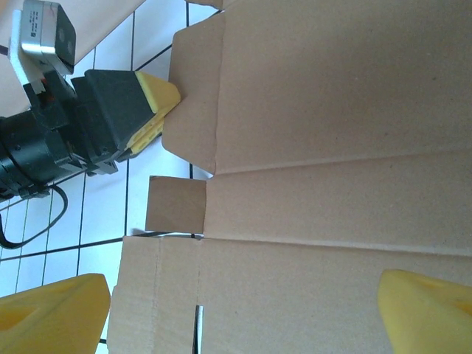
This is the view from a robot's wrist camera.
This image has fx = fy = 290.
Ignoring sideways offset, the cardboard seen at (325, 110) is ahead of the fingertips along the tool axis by 0.124 m.
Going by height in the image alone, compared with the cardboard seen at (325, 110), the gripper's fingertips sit lower.
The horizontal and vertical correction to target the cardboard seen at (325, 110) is 0.057 m to the right and 0.028 m up.
